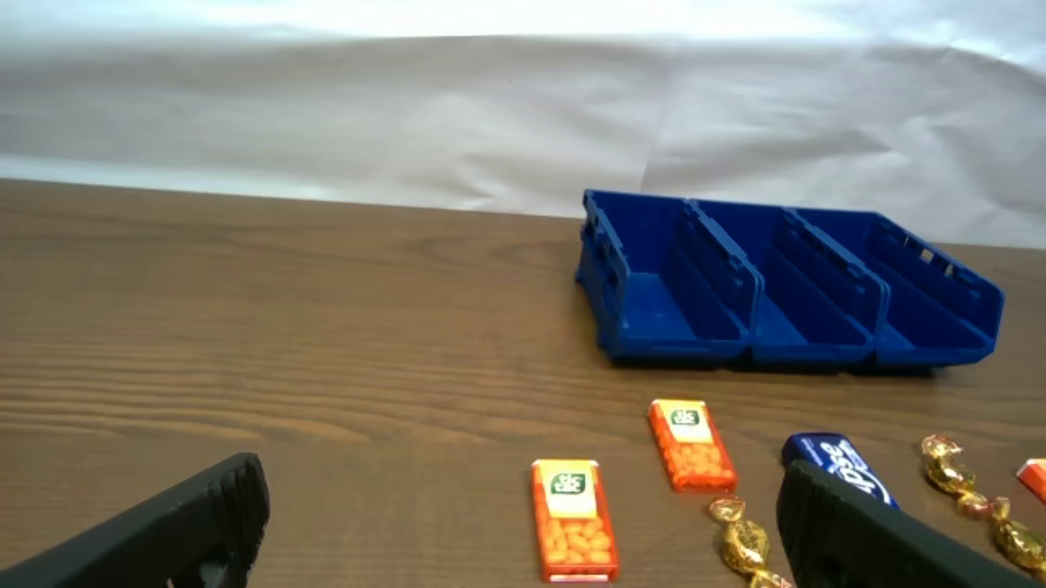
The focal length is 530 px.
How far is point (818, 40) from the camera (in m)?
0.56
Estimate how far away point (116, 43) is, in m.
0.53
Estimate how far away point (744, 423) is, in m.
0.37
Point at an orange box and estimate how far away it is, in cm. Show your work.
Position in the image: (576, 533)
Edge pixels: (538, 525), (608, 516)
Apparent span = sqrt((608 - 538)^2 + (525 - 516)^2) = 71 px
Actual span ≈ 3.8 cm
Distance = focal length * actual span / apparent span = 530 * 3.8 / 71 = 28.4 cm
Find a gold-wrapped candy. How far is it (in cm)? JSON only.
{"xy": [746, 539], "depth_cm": 28.6}
